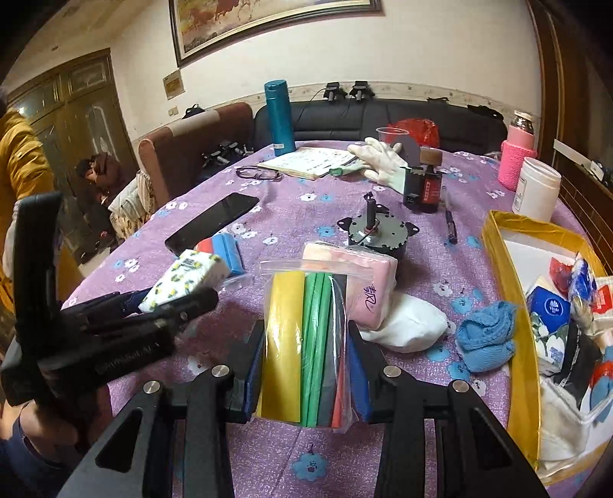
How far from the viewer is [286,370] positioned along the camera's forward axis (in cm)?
10.0

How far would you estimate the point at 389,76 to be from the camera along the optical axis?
113.8 cm

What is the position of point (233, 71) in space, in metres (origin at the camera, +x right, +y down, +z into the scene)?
(-0.586, -1.650, 1.437)

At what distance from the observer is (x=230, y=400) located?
6.8cm

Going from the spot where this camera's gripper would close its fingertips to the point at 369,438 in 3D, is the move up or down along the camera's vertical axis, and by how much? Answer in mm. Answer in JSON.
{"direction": "down", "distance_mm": 82}

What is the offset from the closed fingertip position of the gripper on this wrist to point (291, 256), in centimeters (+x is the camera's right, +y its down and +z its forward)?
(-1.4, -4.6, 14.6)

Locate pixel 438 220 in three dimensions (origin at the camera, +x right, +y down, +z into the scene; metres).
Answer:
(0.192, -0.062, 0.288)

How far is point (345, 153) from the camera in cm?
53.2

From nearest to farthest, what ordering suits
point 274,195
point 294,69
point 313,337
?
point 313,337 → point 274,195 → point 294,69

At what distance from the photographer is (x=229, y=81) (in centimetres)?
152.0

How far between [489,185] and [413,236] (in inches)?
12.31

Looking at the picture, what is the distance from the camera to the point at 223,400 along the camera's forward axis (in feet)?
0.22

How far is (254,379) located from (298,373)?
25 mm

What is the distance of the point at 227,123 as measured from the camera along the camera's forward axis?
1.45 m

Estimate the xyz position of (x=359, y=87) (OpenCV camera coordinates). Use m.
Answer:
(0.373, -1.167, 1.197)

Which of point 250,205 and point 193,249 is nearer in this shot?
point 193,249

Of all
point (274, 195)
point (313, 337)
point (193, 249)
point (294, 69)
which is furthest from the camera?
point (294, 69)

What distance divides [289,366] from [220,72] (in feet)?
7.65

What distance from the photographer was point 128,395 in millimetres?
152

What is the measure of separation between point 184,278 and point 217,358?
0.249 ft

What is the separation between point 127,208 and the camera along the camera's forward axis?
1286mm

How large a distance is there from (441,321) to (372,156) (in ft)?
1.13

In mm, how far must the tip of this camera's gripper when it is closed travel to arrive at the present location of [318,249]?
77

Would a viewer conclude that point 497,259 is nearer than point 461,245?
Yes

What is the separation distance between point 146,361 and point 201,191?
46.5 centimetres

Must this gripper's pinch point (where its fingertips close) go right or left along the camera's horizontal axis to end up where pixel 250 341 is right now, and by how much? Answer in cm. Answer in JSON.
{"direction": "left", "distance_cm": 2.4}

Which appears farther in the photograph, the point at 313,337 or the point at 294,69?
the point at 294,69
